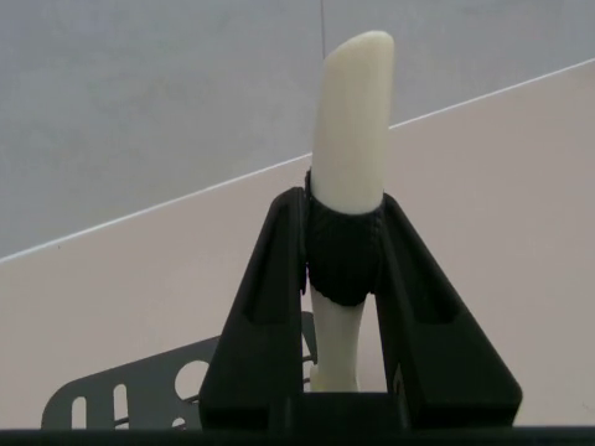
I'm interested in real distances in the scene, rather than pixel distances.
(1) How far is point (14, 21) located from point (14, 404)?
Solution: Around 36.6 centimetres
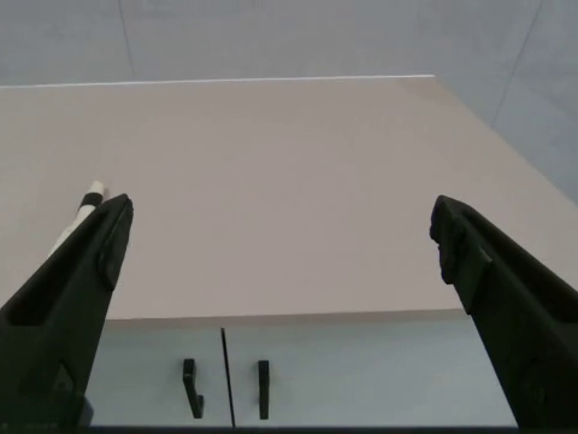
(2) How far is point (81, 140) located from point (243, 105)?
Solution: Around 26.3 centimetres
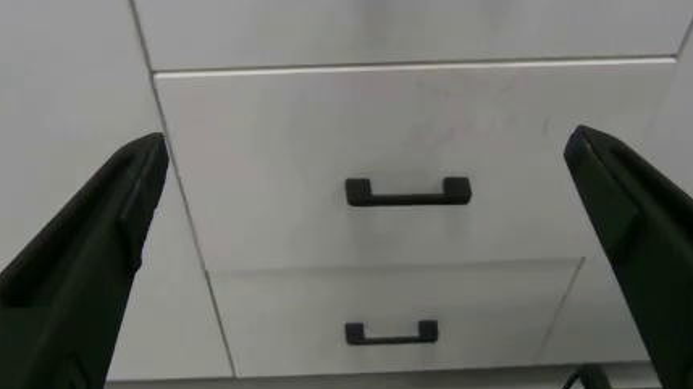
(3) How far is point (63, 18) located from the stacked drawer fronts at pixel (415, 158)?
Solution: Around 27.0 centimetres
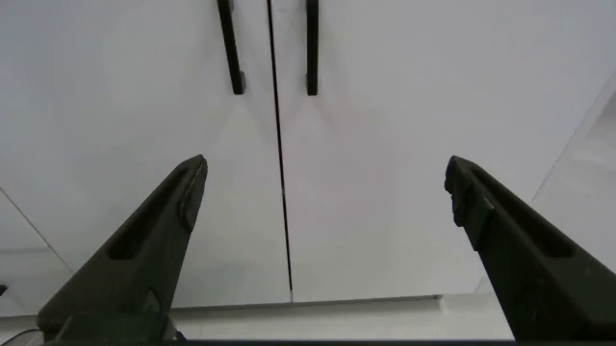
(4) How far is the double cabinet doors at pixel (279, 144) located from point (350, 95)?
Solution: Around 10.8 centimetres
